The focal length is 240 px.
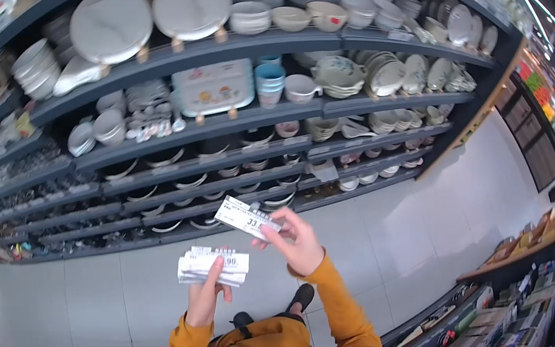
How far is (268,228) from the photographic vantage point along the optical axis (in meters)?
0.345

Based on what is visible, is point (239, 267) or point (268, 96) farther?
point (268, 96)

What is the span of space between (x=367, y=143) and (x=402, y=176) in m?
0.846

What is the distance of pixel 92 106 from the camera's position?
633mm

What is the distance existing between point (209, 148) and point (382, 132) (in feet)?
2.878

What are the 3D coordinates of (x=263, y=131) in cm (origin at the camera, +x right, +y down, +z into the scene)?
(-5.4, -17.1, 95.1)

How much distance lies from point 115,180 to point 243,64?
65.3 centimetres

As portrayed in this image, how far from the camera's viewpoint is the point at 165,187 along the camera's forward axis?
0.958 meters

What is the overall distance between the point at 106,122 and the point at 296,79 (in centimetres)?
64.1

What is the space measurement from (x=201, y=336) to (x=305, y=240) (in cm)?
24.2

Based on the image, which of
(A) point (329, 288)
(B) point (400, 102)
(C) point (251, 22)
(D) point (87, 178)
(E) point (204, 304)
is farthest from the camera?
(B) point (400, 102)

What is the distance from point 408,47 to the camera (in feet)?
2.598

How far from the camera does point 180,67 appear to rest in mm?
537

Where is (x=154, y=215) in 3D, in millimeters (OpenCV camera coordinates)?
(-670, 232, 1158)

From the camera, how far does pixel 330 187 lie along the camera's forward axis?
5.273 ft

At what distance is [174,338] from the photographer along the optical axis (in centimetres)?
30.8

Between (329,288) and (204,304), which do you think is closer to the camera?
(204,304)

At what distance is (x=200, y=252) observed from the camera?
34.4 centimetres

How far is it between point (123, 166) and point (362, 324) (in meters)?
0.923

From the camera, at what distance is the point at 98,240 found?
3.929ft

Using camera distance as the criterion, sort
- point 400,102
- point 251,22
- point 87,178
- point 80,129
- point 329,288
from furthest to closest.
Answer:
point 400,102
point 87,178
point 80,129
point 251,22
point 329,288

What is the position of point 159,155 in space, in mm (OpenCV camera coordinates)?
(-447, -72, 823)

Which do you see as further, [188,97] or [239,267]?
[188,97]
